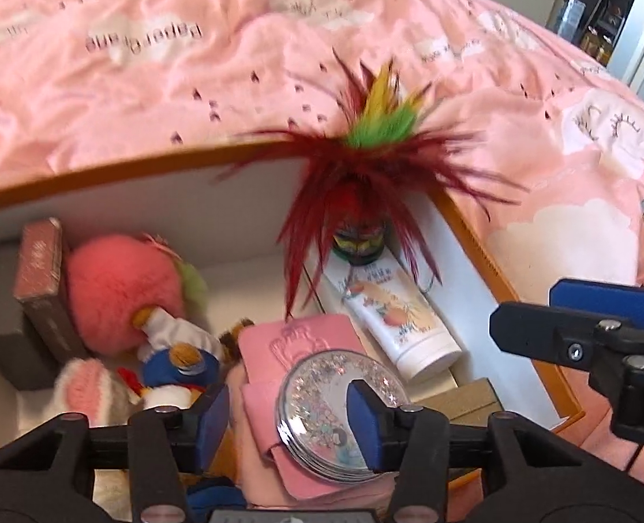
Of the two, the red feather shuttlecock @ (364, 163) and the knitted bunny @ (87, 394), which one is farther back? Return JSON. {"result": "red feather shuttlecock"}
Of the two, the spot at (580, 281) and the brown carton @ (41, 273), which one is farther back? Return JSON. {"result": "brown carton @ (41, 273)"}
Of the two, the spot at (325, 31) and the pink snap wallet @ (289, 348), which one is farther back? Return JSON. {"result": "spot at (325, 31)"}
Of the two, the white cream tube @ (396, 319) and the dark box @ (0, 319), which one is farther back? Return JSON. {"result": "white cream tube"}
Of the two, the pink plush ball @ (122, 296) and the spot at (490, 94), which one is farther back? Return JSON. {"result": "spot at (490, 94)"}
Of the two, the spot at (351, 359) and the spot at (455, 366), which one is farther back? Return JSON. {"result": "spot at (455, 366)"}
